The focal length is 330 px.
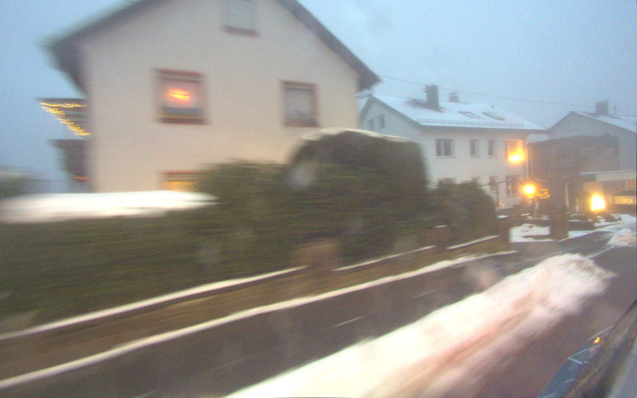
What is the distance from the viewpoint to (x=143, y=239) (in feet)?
10.8

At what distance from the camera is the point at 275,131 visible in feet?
33.6

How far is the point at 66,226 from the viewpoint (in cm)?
291

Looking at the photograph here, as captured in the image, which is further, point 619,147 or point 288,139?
point 619,147

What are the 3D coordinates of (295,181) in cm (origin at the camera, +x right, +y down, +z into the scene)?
(-27, -19, 464)

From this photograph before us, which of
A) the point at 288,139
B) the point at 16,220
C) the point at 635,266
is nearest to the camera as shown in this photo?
the point at 16,220

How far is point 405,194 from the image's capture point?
5988 millimetres

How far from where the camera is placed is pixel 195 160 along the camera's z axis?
9.27 m

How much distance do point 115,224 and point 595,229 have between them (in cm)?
1819

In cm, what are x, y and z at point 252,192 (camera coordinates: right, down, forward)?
(-78, -3, 418)

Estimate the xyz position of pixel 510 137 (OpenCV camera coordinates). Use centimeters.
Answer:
(1604, -454, 2688)

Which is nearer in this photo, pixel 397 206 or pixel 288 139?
pixel 397 206

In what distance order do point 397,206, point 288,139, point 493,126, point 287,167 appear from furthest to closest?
point 493,126 → point 288,139 → point 397,206 → point 287,167

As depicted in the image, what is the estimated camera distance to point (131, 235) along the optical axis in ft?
10.6

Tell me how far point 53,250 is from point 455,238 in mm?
7084

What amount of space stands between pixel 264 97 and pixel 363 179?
3.83 meters

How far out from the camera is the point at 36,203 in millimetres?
2938

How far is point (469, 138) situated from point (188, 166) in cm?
2232

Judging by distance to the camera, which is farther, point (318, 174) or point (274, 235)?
point (318, 174)

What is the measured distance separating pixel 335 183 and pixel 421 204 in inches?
103

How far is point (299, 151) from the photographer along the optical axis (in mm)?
6099

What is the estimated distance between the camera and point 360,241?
609cm

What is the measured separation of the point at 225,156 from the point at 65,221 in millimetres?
6822
